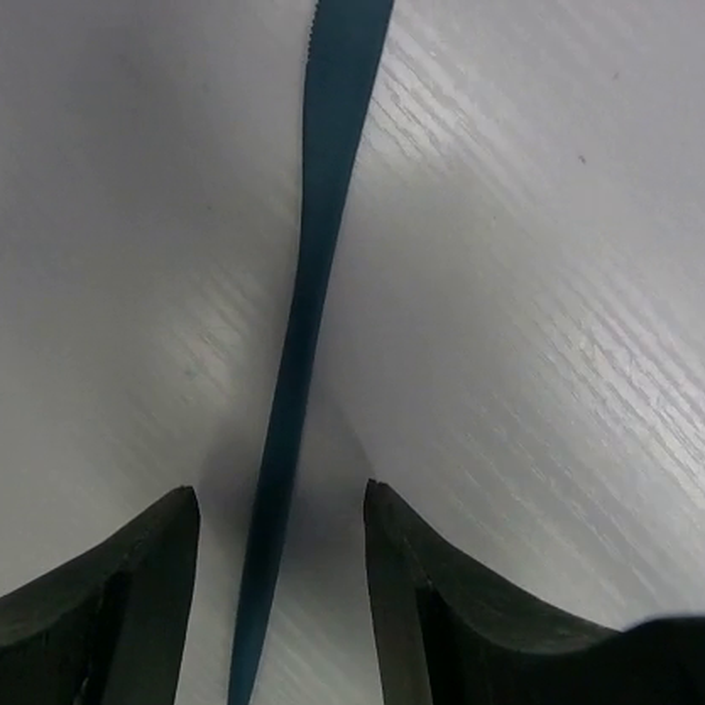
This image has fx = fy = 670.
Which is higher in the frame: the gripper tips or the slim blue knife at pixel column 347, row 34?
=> the slim blue knife at pixel column 347, row 34
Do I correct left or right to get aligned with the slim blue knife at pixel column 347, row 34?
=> right
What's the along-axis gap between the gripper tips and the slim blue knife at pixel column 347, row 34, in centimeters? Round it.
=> 5
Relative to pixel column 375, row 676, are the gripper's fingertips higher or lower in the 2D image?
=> higher
